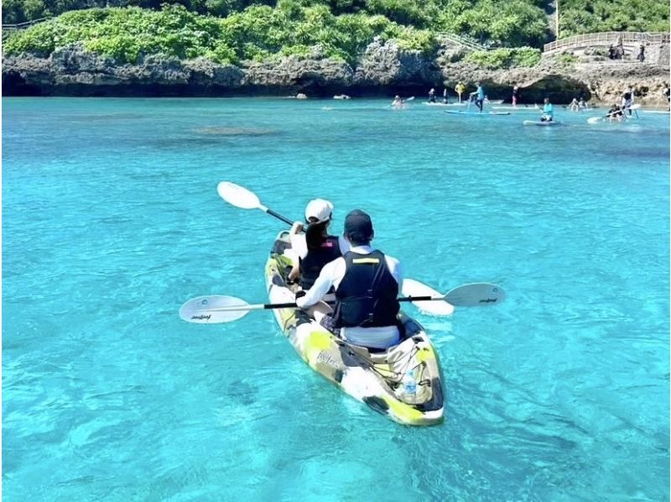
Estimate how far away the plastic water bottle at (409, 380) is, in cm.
490.6
